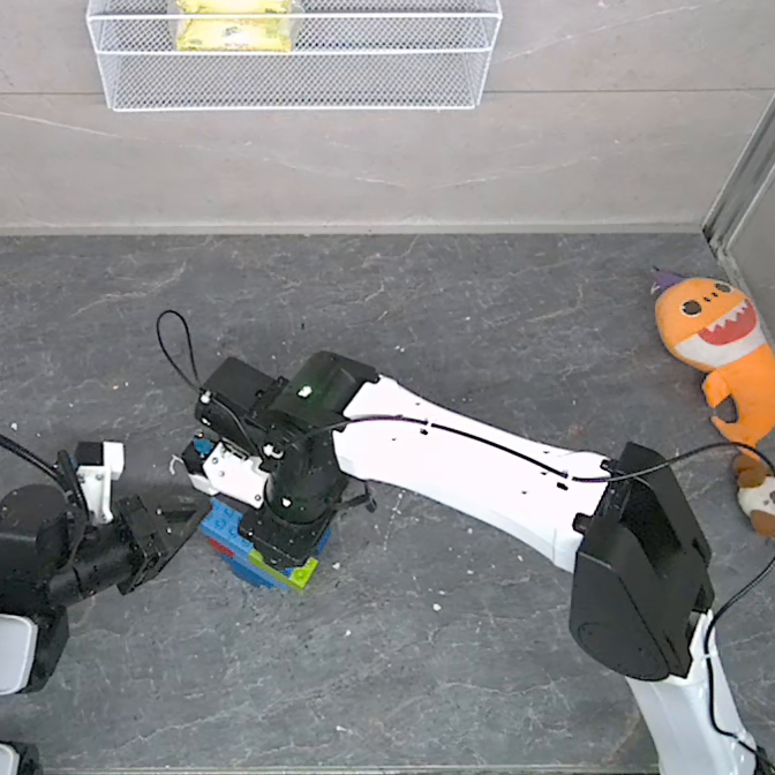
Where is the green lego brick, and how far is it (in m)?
(299, 577), 0.833 m
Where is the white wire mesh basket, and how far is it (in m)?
(165, 34), 0.907 m
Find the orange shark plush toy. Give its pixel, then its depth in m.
(713, 325), 1.019 m
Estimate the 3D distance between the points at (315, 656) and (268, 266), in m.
0.536
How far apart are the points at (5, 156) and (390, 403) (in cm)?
78.2
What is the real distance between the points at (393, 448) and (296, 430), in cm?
7.5
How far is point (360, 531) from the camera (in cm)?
94.0
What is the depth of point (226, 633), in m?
0.870
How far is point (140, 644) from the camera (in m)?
0.864
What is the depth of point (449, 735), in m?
0.809
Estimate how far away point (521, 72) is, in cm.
105.6
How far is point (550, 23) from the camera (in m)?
1.012
